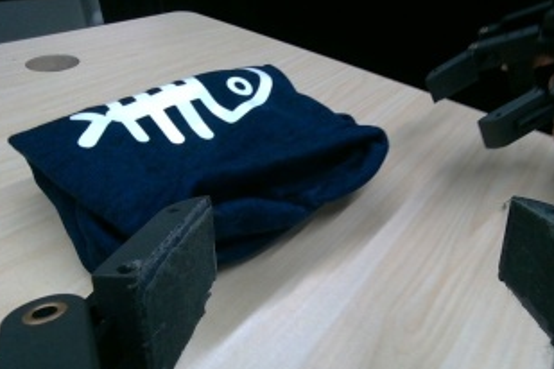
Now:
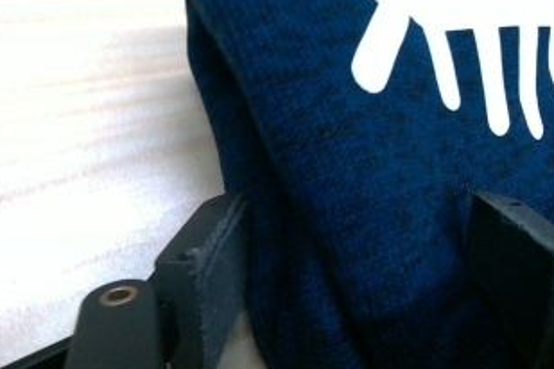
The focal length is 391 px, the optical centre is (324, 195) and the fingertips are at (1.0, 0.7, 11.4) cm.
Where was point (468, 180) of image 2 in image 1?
[163, 162]
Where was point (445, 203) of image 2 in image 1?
[146, 169]
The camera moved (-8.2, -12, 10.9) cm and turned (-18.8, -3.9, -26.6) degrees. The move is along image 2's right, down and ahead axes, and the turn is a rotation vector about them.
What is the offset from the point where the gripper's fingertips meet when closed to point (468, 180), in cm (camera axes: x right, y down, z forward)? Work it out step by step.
In image 1: (163, 162)
Lens distortion: small
With the camera's turn undone = (163, 162) rotated by (18.8, 3.9, 26.6) degrees = (241, -41)
Shift in x = 241 − 468 = -227 px
Pixels from centre = 241 − 324 = -83 px
Depth = (focal length × move right − pixels from centre × move ahead) / shift = (391 × (-8.2) − (-83) × 10.9) / (-227) = (-3206.2 − (-904.7)) / (-227) = -2301.5 / (-227) = 10.1 cm
Right of the camera = (x − centre x) × depth / focal length = (468 − 324) × 10.1 / 391 = 3.7 cm
Down from the camera = (y − centre y) × depth / focal length = (180 − 195) × 10.1 / 391 = -0.4 cm
From the fingertips = (right, down, depth) − fingertips = (3.7, -0.4, 10.1) − (1.0, 0.7, 11.4) = (2.7, -1.1, -1.3) cm
Between the fingers? maybe
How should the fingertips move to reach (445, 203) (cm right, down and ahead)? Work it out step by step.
In image 1: (146, 169)
Lens distortion: small
With the camera's turn undone = (146, 169) rotated by (18.8, 3.9, 26.6) degrees = (222, -42)
Shift in y = -42 − 203 = -245 px
Pixels from centre = -42 − 195 = -237 px
Depth = (focal length × move down − pixels from centre × move ahead) / shift = (391 × (-12) − (-237) × 10.9) / (-245) = (-4692 − (-2583.3)) / (-245) = -2108.7 / (-245) = 8.6 cm
Right of the camera = (x − centre x) × depth / focal length = (445 − 324) × 8.6 / 391 = 2.7 cm
Down from the camera = (y − centre y) × depth / focal length = (203 − 195) × 8.6 / 391 = 0.2 cm
From the fingertips = (right, down, depth) − fingertips = (2.7, 0.2, 8.6) − (1.0, 0.7, 11.4) = (1.7, -0.5, -2.8) cm
Between the fingers? maybe
